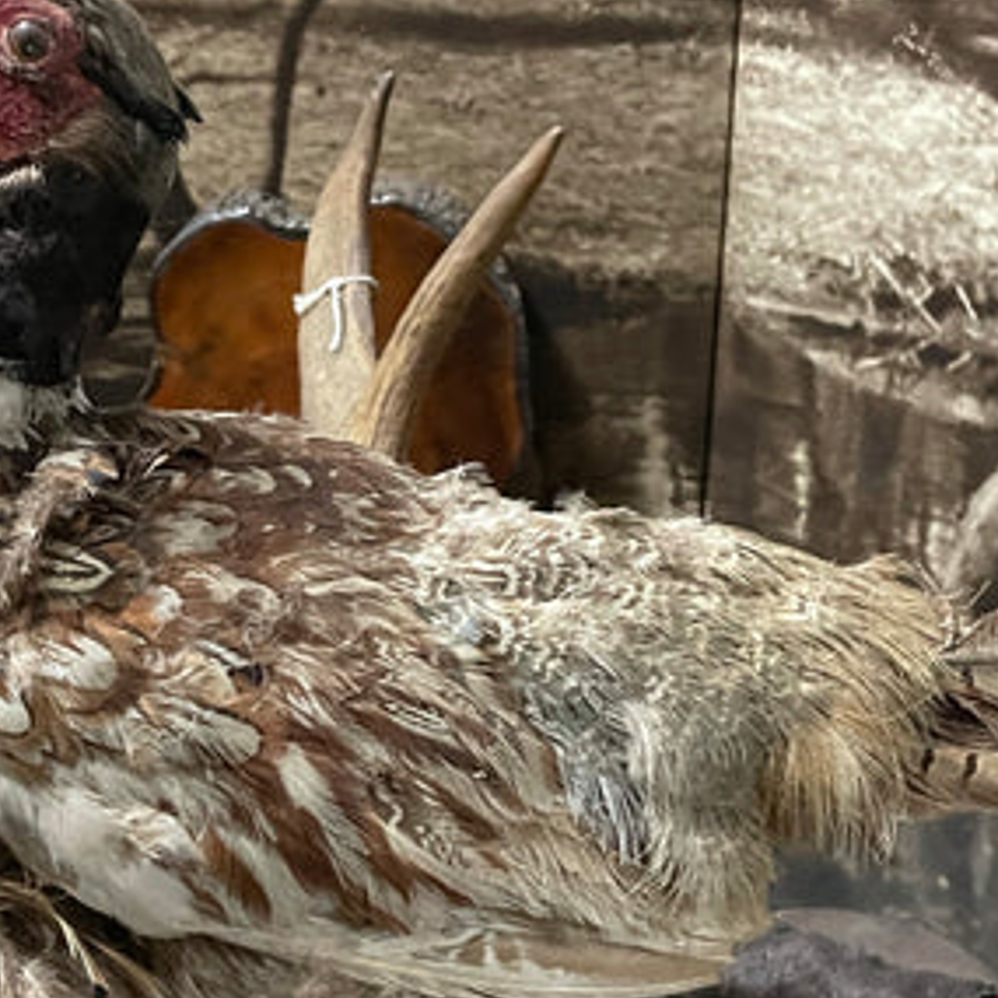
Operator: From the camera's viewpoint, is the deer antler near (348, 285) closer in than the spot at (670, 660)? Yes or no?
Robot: No.
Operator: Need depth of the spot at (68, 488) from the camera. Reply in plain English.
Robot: 43.1 cm from the camera.
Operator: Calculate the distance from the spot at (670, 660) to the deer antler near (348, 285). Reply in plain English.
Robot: Somewhere around 21.1 cm.
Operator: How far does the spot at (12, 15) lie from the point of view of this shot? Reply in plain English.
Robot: 41.2 cm, roughly.
